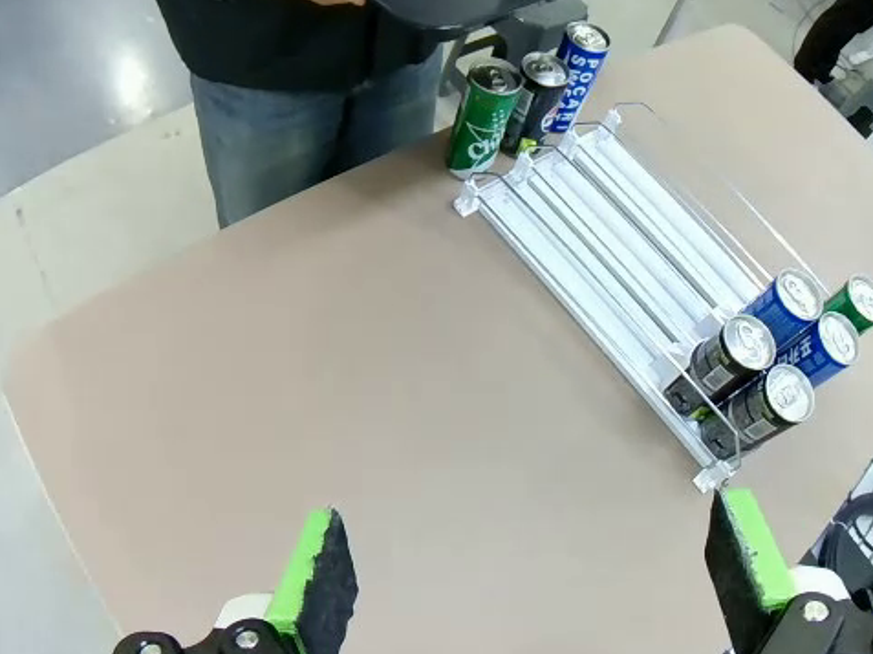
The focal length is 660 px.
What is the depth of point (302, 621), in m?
0.10
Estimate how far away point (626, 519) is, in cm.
56.5
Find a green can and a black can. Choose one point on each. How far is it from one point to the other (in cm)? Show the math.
Green can: pixel (493, 79), depth ~ 60.1 cm
Black can: pixel (542, 70), depth ~ 64.4 cm
Difference across the image ~ 5.9 cm
Depth difference = 64.4 - 60.1 = 4.3 cm
Distance = sqrt(difference across the image**2 + depth difference**2) = sqrt(5.9**2 + 4.3**2) = 7.3 cm
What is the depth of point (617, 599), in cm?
52.9
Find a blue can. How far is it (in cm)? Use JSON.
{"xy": [582, 48], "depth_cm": 64.6}
